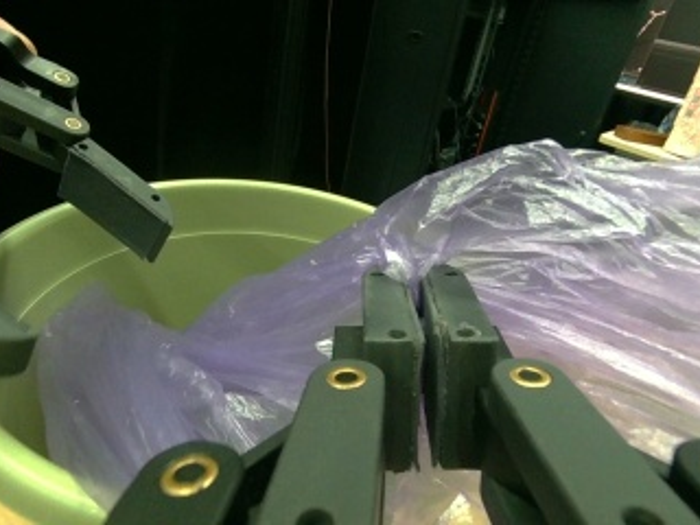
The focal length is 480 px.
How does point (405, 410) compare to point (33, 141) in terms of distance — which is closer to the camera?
point (405, 410)

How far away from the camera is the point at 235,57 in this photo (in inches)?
56.99

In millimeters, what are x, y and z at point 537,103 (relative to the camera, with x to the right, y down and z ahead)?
(686, -581, 1708)

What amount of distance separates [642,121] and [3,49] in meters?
1.753

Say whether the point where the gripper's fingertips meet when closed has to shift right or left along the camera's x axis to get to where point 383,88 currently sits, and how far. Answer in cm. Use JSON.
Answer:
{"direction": "right", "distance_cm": 9.8}

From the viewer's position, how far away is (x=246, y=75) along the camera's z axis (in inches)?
58.49

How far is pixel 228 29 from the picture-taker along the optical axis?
1.396m

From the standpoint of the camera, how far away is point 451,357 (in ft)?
0.246

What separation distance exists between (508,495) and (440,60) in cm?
154.0

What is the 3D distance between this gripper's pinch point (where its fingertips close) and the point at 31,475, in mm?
97

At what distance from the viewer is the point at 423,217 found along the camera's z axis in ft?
0.496

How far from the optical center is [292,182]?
172.1cm

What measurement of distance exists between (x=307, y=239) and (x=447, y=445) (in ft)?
0.745

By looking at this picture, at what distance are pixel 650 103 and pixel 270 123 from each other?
1.219 m

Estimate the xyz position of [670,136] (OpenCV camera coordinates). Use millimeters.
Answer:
(874, -343, 1253)

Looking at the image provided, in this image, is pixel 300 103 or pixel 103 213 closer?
pixel 103 213

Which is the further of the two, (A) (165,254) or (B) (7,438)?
(A) (165,254)

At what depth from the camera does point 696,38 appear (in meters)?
1.346

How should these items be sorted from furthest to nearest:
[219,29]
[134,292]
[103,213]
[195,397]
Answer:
[219,29] > [134,292] > [103,213] > [195,397]

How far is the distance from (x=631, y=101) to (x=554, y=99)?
0.796 feet

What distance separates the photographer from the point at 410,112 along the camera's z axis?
5.050 feet

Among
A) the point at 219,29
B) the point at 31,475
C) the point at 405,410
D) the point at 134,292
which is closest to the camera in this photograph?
the point at 405,410

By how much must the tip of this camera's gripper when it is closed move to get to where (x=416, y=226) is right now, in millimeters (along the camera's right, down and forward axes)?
(8, -18, 37)

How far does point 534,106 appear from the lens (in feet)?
5.631

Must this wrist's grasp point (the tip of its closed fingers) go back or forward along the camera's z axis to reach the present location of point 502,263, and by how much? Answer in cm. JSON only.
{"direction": "forward", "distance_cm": 2.5}

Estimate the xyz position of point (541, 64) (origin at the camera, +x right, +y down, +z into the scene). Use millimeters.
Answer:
(691, -714, 1678)

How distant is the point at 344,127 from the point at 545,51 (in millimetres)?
774
